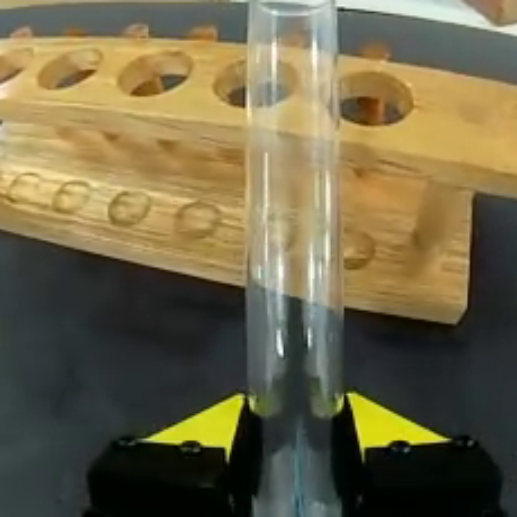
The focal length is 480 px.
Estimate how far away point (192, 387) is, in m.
0.16
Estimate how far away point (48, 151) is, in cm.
19.8
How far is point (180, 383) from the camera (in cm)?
15.8
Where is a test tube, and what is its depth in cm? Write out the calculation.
Location: (291, 79)
Edges: (248, 343), (340, 342)
Span in pixels = √((340 - 248)² + (343 - 342)²) = 92 px
Real span ≈ 2.0 cm
Depth = focal length × real span / span in pixels = 480 × 2.0 / 92 = 10.4 cm
